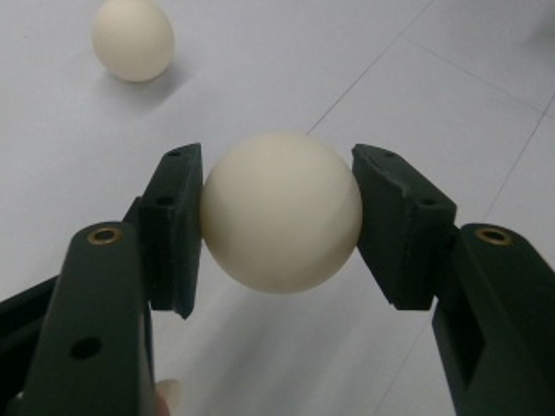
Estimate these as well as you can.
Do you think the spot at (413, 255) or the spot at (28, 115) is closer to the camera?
the spot at (413, 255)

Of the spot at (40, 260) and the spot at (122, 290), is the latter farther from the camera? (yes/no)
no

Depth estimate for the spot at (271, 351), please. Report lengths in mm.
145 mm

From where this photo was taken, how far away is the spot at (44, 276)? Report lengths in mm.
147 mm

